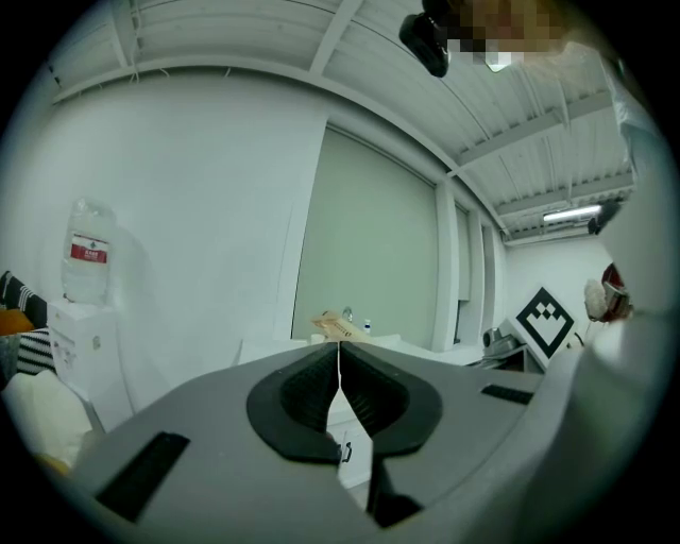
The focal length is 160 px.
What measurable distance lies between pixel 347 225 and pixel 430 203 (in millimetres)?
1266

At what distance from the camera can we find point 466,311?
6.575ft

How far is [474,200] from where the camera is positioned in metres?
2.030

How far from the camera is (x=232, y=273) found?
26.41 inches

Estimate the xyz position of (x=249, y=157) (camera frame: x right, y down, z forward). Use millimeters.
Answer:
(-506, -632, 721)

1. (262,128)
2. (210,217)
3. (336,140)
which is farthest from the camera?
(336,140)

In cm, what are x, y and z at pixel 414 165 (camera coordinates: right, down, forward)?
(84.4, -117.8, 151.2)

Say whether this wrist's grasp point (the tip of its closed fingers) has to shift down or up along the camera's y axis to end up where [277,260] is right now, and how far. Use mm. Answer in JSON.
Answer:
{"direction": "up", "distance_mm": 100}

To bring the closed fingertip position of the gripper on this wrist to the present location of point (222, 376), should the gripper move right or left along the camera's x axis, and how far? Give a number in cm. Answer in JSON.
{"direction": "left", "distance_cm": 6.1}

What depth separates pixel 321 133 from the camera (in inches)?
36.68

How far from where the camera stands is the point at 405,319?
133.3cm

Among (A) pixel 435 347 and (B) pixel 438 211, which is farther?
(B) pixel 438 211

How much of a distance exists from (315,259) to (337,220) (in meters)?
0.332

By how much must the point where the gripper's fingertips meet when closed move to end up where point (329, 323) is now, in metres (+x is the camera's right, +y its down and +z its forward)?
(-0.022, 0.023, 0.112)

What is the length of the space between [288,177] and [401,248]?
1057 mm

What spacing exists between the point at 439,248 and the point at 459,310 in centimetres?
121.9

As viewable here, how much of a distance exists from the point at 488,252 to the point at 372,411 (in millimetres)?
3675

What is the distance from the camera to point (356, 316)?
43.79 inches

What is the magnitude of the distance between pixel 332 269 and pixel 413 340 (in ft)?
3.479

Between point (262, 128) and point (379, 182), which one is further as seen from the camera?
point (379, 182)

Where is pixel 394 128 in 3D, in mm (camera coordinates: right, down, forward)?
(569, -1468, 1282)

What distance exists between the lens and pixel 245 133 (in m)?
0.707

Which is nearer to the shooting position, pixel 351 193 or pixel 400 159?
pixel 351 193

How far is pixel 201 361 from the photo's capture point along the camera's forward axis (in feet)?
1.834

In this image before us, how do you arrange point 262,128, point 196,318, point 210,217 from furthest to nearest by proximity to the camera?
point 262,128 → point 210,217 → point 196,318

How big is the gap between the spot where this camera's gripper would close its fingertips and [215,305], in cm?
78.4

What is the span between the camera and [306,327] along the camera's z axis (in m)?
0.949
